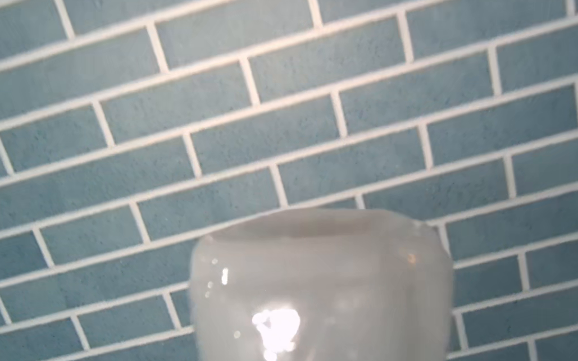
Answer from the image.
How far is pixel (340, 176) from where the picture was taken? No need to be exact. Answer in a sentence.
From the lens, pixel (340, 176) is about 32 centimetres away.
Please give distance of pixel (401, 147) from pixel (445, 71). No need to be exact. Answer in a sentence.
A straight line from pixel (401, 147) to pixel (445, 71) would be 7 centimetres long.
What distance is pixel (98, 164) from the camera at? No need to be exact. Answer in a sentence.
The camera is separated from pixel (98, 164) by 34 centimetres.
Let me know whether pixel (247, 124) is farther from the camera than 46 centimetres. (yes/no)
No.
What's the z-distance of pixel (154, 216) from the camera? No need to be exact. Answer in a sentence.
Pixel (154, 216) is at a depth of 34 centimetres.
